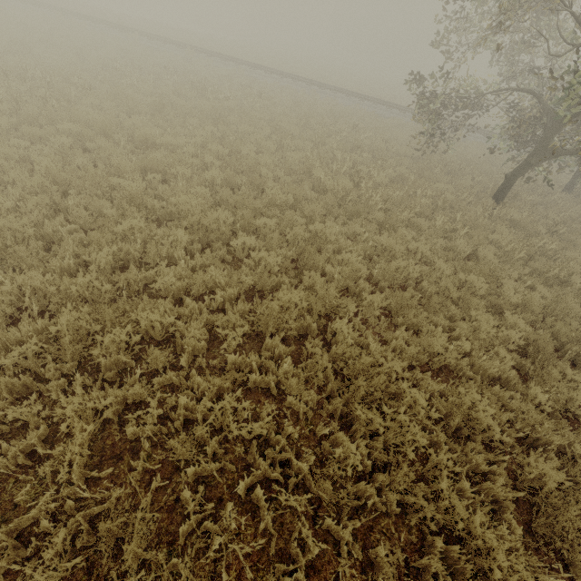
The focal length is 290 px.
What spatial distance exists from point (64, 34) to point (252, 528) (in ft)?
96.4

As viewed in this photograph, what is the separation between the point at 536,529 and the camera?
3.66 m

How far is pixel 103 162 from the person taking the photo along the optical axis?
8070 mm

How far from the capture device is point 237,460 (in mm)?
3613

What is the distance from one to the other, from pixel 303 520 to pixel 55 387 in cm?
343

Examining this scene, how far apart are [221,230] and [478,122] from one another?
3411cm

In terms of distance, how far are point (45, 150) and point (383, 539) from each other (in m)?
11.0

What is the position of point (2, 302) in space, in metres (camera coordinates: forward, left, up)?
(4.31, 4.27, -0.18)

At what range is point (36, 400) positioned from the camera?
365 centimetres

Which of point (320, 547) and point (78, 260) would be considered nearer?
point (320, 547)

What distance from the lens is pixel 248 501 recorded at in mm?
3338

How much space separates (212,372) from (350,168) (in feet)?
34.7

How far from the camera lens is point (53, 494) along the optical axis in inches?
114

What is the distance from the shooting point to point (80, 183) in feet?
22.0

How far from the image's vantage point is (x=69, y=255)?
5.12 meters

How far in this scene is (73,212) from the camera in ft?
19.8

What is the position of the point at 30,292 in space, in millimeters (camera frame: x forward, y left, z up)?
(4352, 3896, -34)

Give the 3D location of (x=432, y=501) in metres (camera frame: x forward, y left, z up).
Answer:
(3.52, -1.72, -2.56)

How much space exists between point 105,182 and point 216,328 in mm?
5209

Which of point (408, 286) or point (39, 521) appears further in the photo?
point (408, 286)

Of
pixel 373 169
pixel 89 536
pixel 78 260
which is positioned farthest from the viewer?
pixel 373 169

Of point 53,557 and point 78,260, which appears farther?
point 78,260

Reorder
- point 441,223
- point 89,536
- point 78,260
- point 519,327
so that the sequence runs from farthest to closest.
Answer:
point 441,223 > point 519,327 > point 78,260 > point 89,536
